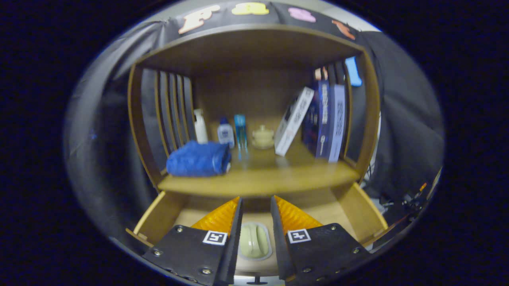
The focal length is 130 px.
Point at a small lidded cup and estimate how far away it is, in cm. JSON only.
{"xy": [263, 137], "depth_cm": 45.9}
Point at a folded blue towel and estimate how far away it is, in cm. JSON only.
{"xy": [199, 159], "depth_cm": 29.3}
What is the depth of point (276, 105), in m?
0.516
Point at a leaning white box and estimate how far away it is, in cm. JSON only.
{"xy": [293, 121], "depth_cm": 37.4}
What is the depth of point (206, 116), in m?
0.517
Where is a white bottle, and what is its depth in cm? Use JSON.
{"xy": [200, 127], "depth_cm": 45.2}
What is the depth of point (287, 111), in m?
0.494
